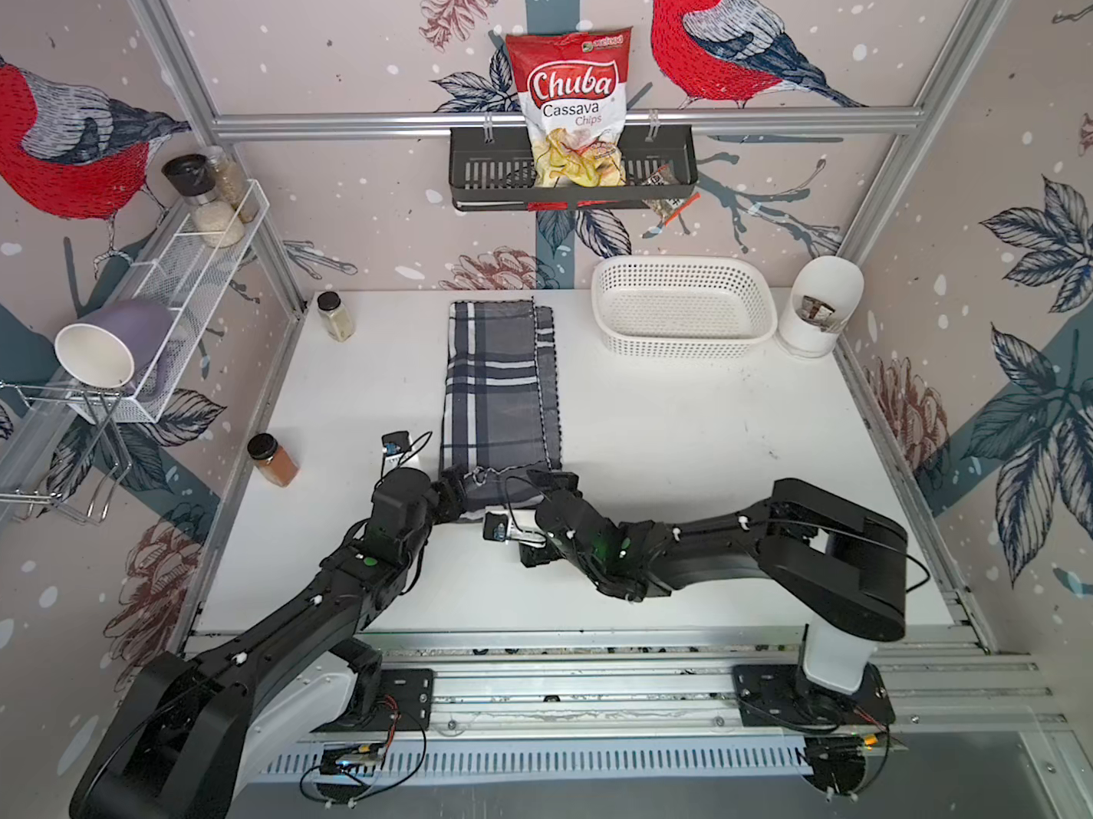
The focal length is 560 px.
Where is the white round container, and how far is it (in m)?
(823, 294), 1.068 m
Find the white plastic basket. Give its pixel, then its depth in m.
(642, 307), 1.210 m
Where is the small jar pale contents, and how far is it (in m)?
(338, 324), 1.130 m
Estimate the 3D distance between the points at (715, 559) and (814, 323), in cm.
66.4
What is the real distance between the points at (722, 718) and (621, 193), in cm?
76.7
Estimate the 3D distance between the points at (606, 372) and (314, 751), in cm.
74.8
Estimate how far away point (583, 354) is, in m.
1.13
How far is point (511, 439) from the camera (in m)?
1.01
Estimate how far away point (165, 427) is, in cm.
86.6
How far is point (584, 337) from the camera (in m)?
1.17
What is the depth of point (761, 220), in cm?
116.2
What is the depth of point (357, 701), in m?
0.66
